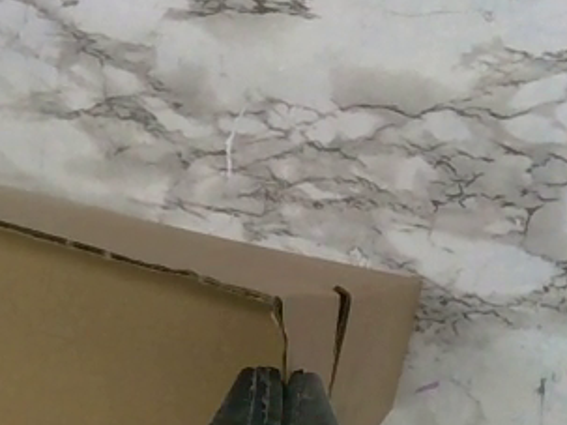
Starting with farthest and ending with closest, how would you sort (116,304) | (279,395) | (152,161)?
1. (152,161)
2. (116,304)
3. (279,395)

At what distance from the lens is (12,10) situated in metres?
0.432

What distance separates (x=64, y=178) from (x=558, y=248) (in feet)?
0.790

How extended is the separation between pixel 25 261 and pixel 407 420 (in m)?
0.213

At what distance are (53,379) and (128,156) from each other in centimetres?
21.8

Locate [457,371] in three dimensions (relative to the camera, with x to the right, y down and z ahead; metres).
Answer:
(0.078, 0.071, 0.357)

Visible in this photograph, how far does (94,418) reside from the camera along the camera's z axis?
0.199 metres

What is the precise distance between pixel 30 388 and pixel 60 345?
14 mm

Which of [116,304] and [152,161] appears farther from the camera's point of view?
[152,161]

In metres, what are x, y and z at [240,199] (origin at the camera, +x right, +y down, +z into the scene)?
(-0.020, -0.005, 0.391)

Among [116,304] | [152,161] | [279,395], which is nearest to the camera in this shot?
[279,395]

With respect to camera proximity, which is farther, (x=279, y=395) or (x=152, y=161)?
(x=152, y=161)

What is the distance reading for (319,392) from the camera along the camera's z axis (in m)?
0.127

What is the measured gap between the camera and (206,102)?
1.312ft

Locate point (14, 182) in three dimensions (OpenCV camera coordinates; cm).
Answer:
(-13.7, -1.4, 42.1)

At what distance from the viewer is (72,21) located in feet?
1.386

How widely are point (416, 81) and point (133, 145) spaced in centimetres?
14.0

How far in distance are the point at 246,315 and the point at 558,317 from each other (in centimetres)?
20.7

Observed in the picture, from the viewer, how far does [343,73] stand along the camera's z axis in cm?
38.5

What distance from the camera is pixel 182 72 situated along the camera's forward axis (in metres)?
0.405

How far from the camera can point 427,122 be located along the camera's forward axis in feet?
1.222

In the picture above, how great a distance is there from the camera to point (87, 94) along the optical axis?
16.39 inches
